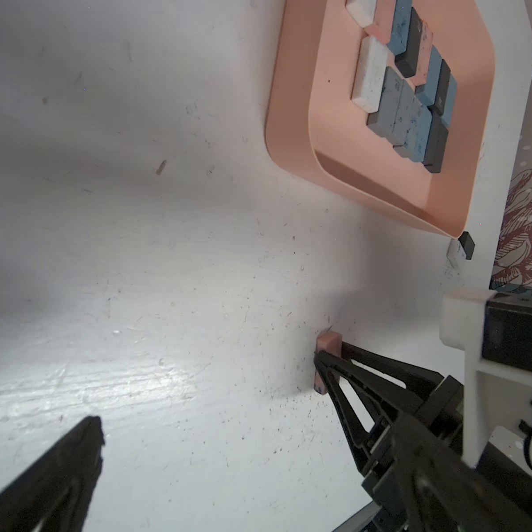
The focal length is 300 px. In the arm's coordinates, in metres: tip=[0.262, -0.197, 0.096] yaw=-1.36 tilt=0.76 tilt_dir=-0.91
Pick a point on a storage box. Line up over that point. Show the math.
Storage box: at (286, 138)
Spot straight below the gripper: (143, 342)
Offset right in the picture: about 0.078 m
Offset up in the picture: about 0.101 m
Picture right, in the arm's axes = (cos(yaw), sin(yaw)) = (cos(-1.36), sin(-1.36)) = (0.209, -0.978)
Picture up, in the arm's axes = (-sin(yaw), cos(yaw)) = (0.978, 0.209)
Move = offset right * picture right + offset up * picture up = 0.078 * (0.209, -0.978) + 0.101 * (0.978, 0.209) = (0.115, -0.055) m
Target = tip + move = (0.262, -0.197) + (0.115, -0.055) = (0.377, -0.252) m
Length of the move = sqrt(0.115^2 + (-0.055)^2) = 0.127 m
Lined up already (within 0.02 m)? 0.127 >= 0.02, so no
